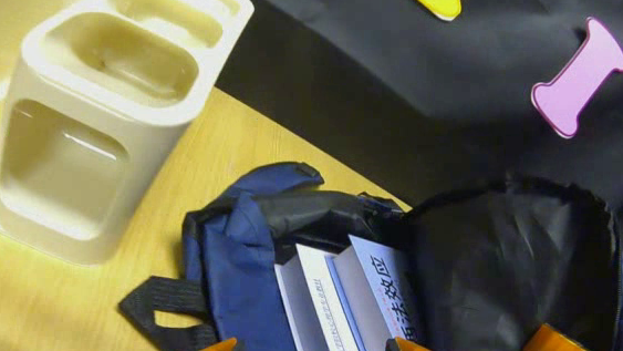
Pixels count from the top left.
Q1. How much distance separates the camera from the point at x=436, y=146? A rough figure will do.
A1. 0.62 meters

Q2. Please report the distance between the lens and the point at x=584, y=94. A rough figure will do.
A2. 0.53 meters

Q3. The point at x=287, y=184 further away than the point at x=424, y=196? Yes or no?
A3. no

Q4. the depth at the point at x=336, y=212? A rough figure will do.
A4. 0.33 meters

Q5. Can you measure the point at x=436, y=146 to the point at x=424, y=196? A rough figure will do.
A5. 0.14 meters

Q6. At what distance from the camera does the point at x=563, y=131 appear? A rough figure will do.
A6. 0.57 meters

Q7. depth of the point at x=367, y=209
A rough figure will do.
A7. 0.36 meters

